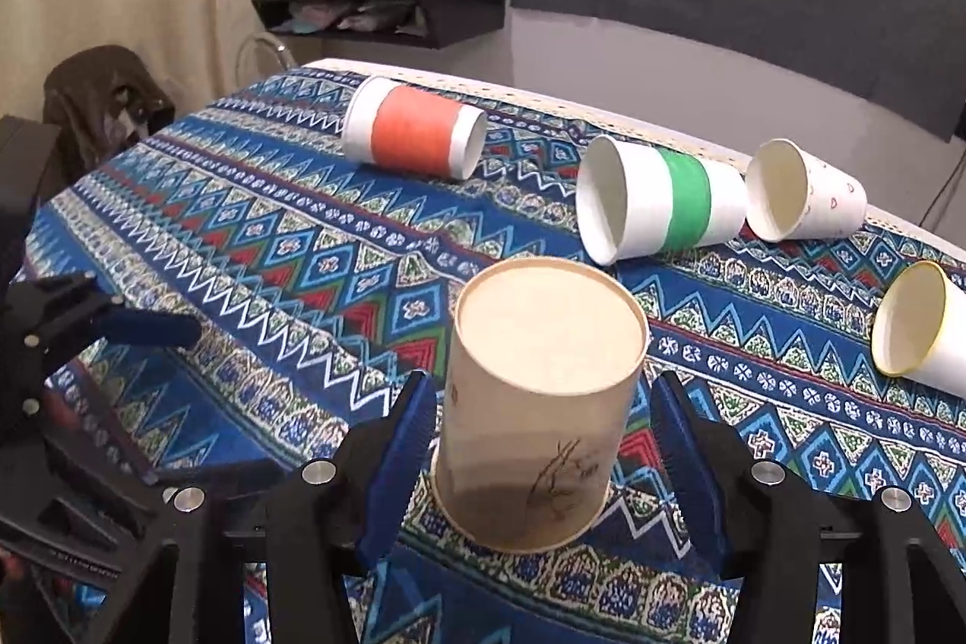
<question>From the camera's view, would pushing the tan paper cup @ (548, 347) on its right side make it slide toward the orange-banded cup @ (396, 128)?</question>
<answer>yes</answer>
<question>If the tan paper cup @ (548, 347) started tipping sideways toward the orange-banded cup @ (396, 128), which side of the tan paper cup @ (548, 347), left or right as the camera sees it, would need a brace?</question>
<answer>left</answer>
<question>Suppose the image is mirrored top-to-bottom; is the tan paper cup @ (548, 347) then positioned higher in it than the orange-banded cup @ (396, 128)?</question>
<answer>yes</answer>
